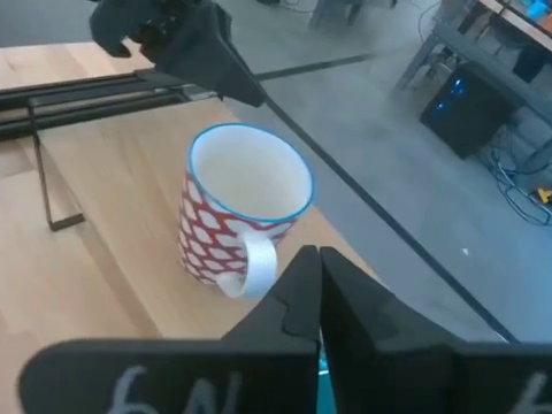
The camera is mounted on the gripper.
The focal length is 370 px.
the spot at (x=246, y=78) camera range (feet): 0.9
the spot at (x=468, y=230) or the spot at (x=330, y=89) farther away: spot at (x=330, y=89)
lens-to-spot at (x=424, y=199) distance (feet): 6.8
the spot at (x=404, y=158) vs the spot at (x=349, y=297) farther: spot at (x=404, y=158)
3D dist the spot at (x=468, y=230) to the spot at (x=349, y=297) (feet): 7.3
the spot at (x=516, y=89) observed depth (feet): 7.2
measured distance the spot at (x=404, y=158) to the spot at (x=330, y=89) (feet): 2.3
